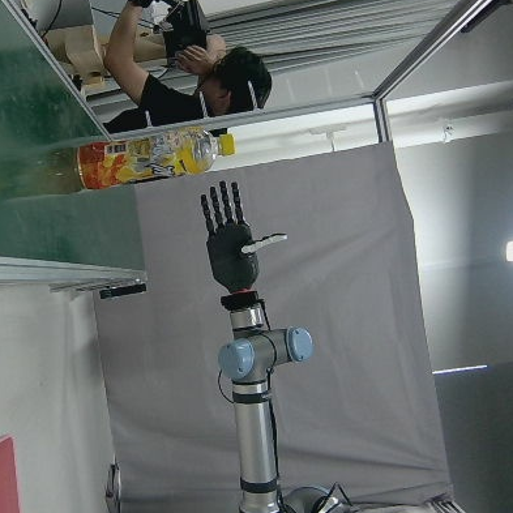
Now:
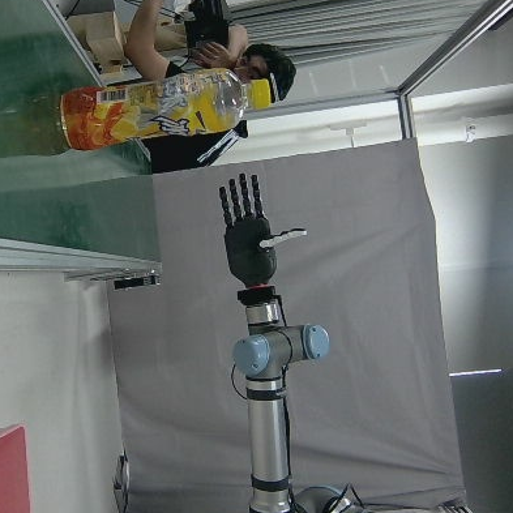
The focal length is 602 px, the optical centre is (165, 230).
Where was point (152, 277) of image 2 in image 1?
[137, 285]
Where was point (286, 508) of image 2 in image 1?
[275, 509]
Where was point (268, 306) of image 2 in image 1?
[251, 310]
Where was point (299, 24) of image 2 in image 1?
[276, 31]
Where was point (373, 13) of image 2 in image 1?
[349, 19]
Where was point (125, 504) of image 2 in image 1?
[118, 512]
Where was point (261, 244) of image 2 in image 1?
[243, 250]
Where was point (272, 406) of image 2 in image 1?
[258, 409]
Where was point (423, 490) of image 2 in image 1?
[410, 486]
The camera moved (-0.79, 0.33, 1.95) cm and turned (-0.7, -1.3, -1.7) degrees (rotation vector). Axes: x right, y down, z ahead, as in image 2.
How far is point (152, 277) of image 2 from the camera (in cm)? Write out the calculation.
Match in image 1: (137, 285)
Lens distortion: small
With the camera's turn undone = (137, 285) rotated by (0.7, 1.3, 1.7) degrees = (149, 277)
Parallax in x = 149 − 152 = -3 px, too small to triangulate
Estimated depth ≈ 145.3 cm
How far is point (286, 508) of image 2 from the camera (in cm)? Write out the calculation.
Match in image 1: (275, 509)
Lens distortion: small
With the camera's turn undone = (275, 509) rotated by (0.7, 1.3, 1.7) degrees = (280, 505)
Parallax in x = 280 − 286 = -6 px, too small to triangulate
Estimated depth ≈ 121.7 cm
